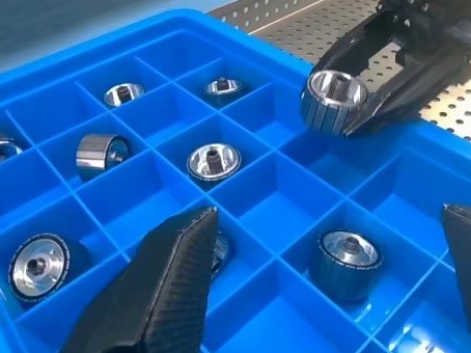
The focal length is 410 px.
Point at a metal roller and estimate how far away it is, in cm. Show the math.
Location: (102, 151)
Opposite edges: (76, 163), (125, 138)
Size in pixels = √((125 - 76)² + (163 - 138)²) = 55 px
Actual size ≈ 3.4 cm
Depth = focal length · actual size / size in pixels = 410 · 3.4 / 55 = 25.3 cm
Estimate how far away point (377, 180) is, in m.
0.234
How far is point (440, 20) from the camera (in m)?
0.215
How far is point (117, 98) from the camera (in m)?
0.314
